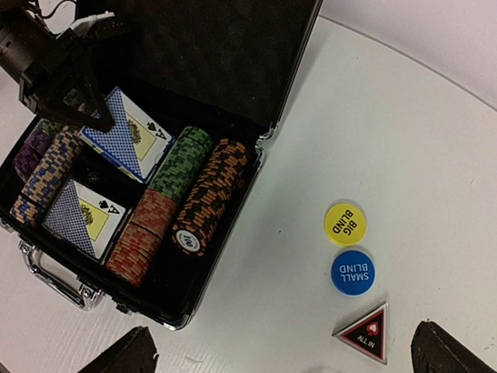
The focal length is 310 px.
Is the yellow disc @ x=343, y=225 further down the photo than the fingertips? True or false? false
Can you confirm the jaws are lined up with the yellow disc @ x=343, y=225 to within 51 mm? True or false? false
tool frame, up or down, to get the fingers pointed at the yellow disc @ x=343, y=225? down
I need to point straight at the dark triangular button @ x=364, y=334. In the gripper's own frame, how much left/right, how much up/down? 87 mm right; 181 mm down
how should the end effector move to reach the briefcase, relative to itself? 83 mm left; 69 mm up; 285 mm forward
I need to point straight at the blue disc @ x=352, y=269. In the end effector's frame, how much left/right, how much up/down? 77 mm right; 136 mm down
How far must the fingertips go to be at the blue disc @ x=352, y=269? approx. 248 mm
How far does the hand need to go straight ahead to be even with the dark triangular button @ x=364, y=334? approx. 137 mm
